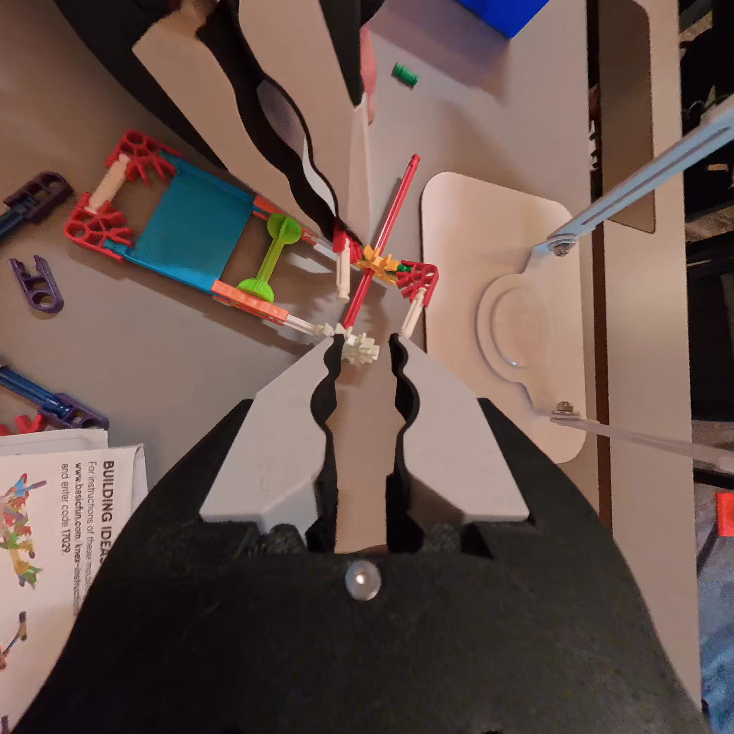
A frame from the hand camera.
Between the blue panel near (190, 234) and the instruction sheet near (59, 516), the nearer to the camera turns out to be the instruction sheet.
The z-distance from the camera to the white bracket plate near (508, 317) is 23.5 cm.
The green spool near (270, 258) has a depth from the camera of 16.3 cm.
